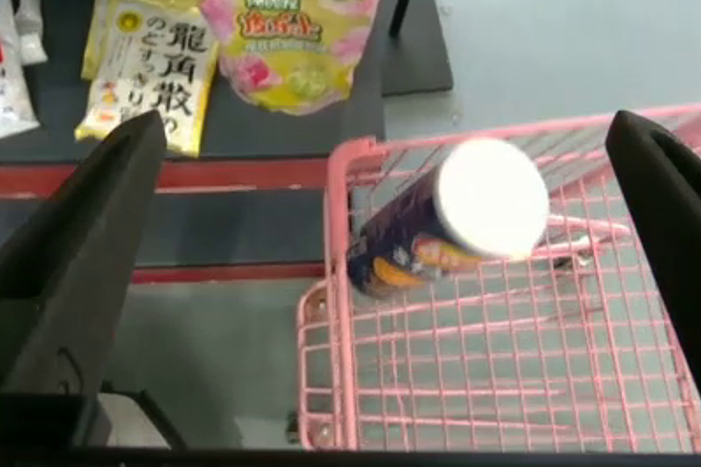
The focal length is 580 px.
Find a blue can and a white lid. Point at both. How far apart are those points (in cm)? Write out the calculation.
Blue can: pixel (464, 220), depth ~ 30.9 cm
White lid: pixel (491, 192), depth ~ 31.5 cm
Difference in the image plane ~ 2.2 cm
Depth difference = 31.5 - 30.9 = 0.6 cm
Distance = sqrt(difference in the image plane**2 + depth difference**2) = sqrt(2.2**2 + 0.6**2) = 2.3 cm
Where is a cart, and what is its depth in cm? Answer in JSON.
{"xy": [519, 359], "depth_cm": 105.7}
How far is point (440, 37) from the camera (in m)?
1.255
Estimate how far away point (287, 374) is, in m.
1.039
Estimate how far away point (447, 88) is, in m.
1.234
